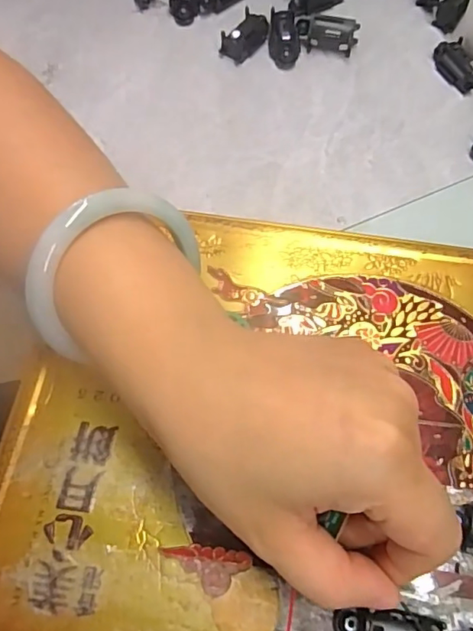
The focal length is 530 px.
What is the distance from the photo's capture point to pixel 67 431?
216mm

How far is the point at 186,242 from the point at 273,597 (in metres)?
0.13

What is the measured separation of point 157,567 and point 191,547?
1.4cm

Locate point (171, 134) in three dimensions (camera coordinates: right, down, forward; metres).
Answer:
(-0.034, -0.098, 0.295)

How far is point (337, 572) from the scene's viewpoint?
0.16m

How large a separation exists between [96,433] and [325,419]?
0.354 feet

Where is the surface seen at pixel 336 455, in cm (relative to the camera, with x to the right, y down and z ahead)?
(2.7, 3.7, 13.7)

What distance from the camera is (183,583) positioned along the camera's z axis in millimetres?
190

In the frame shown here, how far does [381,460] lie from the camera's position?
0.14 m

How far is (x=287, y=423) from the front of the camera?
0.14 meters

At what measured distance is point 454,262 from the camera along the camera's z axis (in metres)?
0.23

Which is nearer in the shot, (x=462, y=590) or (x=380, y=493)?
(x=380, y=493)

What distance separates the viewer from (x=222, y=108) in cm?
30.1

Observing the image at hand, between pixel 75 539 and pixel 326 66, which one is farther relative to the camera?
pixel 326 66

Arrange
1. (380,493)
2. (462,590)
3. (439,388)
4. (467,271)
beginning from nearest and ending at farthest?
(380,493) → (462,590) → (439,388) → (467,271)

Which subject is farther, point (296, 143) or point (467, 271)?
point (296, 143)

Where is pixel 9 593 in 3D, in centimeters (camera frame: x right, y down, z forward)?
(-7.9, 9.8, 19.4)

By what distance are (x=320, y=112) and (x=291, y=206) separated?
6.3cm

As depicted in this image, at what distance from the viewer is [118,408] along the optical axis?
0.722 feet

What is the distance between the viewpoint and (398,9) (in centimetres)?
32.7

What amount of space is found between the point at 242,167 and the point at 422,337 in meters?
0.13

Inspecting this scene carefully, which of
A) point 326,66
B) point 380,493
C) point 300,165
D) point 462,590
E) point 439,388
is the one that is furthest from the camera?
point 326,66

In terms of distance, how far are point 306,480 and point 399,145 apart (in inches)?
8.26
